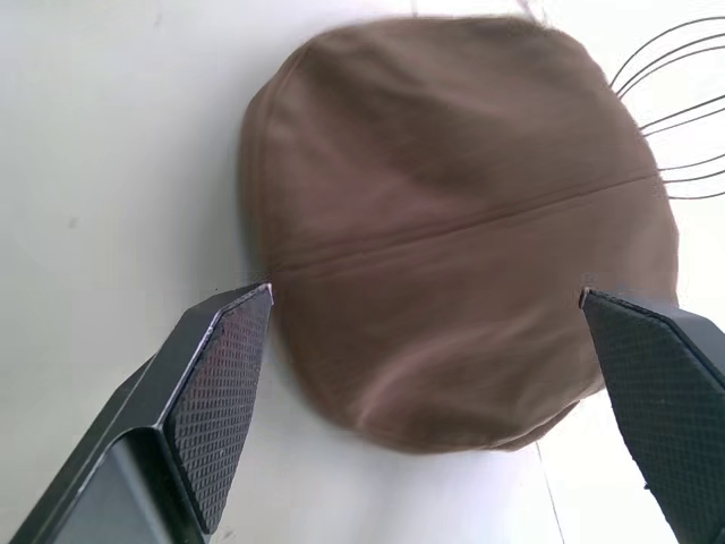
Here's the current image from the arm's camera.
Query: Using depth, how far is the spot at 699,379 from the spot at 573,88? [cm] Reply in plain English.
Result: My estimate is 16.5cm.
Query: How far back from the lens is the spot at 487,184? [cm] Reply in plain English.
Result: Somewhere near 16.9cm.
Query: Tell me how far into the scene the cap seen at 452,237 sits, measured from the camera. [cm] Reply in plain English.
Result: Approximately 16.0cm.
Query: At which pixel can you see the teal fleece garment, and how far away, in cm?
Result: I can't find the teal fleece garment in this picture.
